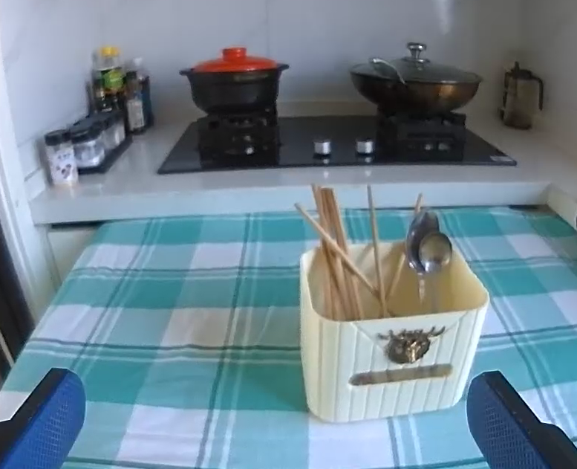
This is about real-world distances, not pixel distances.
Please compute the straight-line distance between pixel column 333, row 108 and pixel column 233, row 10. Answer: Somewhere around 0.406 m.
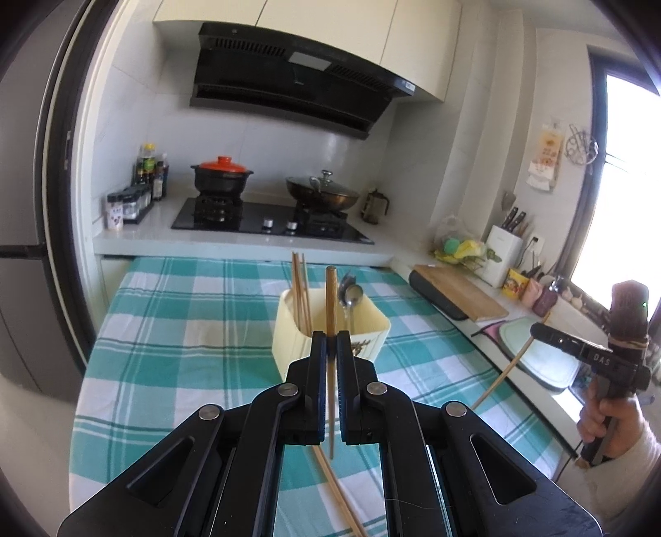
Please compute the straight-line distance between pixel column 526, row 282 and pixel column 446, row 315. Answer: Somewhere around 0.524 m.
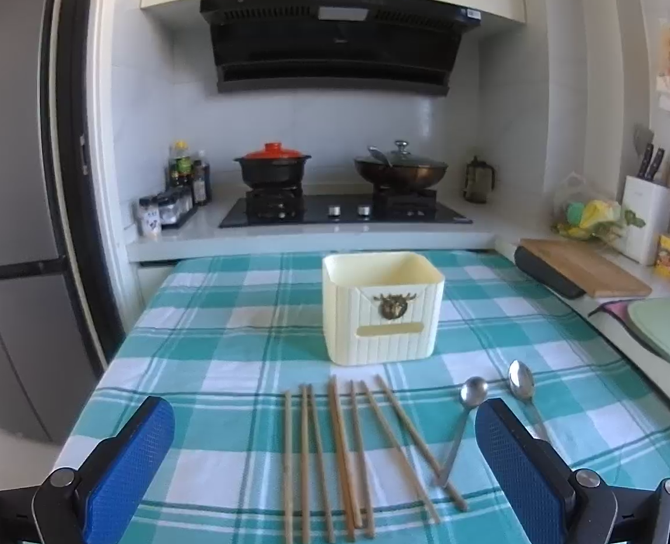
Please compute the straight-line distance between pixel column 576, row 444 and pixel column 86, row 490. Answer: Somewhere around 0.484 m.
